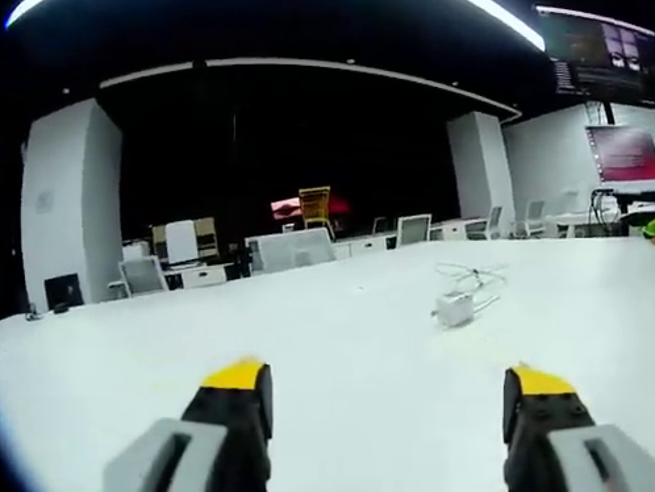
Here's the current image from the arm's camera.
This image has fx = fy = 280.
Let me know the depth of the spot at pixel (425, 301). (Unit: metres)
Answer:
0.43
Which is the more faraway one, the spot at pixel (522, 417) or the spot at pixel (262, 263)?
Answer:
spot at pixel (262, 263)
please estimate depth for the spot at pixel (441, 82)
(Unit: metres)
Answer:
2.77
Is it the spot at pixel (433, 258) or the spot at pixel (537, 119) that's closer to the camera?
Answer:
spot at pixel (433, 258)
Tell me the distance from the camera to the spot at pixel (464, 146). (Unit: metres)
Answer:
3.84
Measure the straight-line distance from the spot at pixel (522, 417) to the spot at pixel (262, 263). (Unit: metres)
Answer:
1.58
